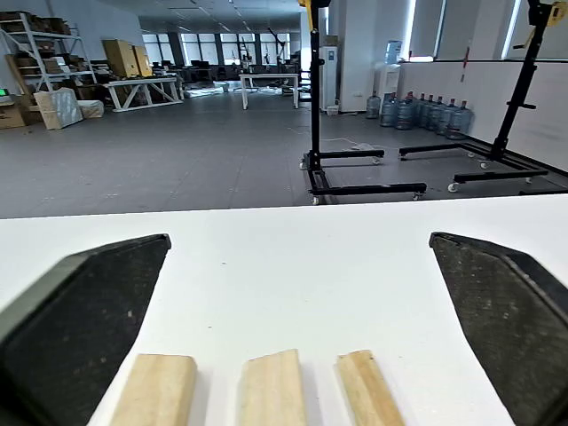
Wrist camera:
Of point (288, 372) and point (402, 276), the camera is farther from point (402, 276).
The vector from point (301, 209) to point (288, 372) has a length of 25.3 cm.
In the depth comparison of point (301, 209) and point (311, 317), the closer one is point (311, 317).
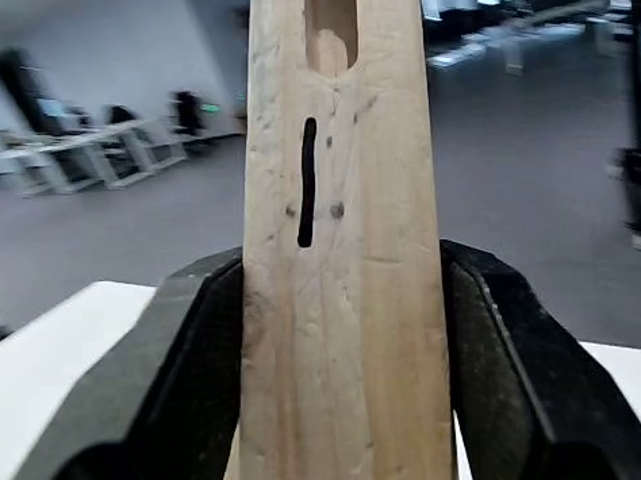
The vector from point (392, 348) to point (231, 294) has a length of 3.2 cm.
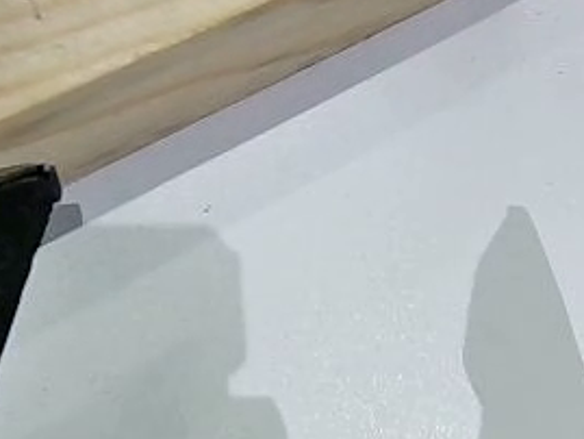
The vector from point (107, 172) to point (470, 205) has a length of 7.4 cm.
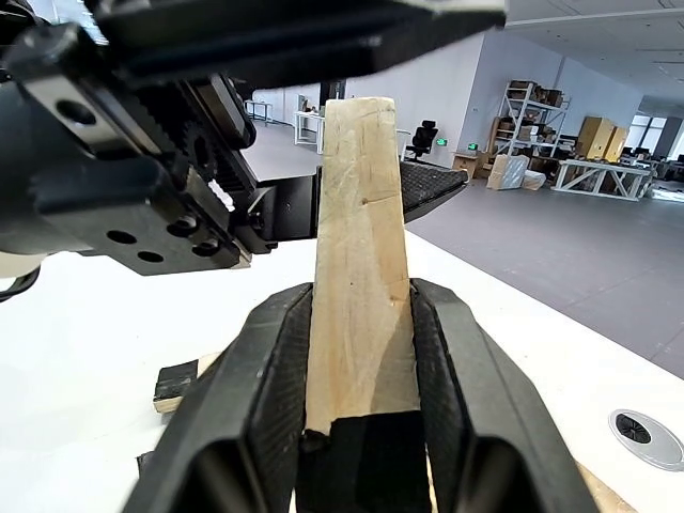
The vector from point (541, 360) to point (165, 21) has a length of 39.5 cm.
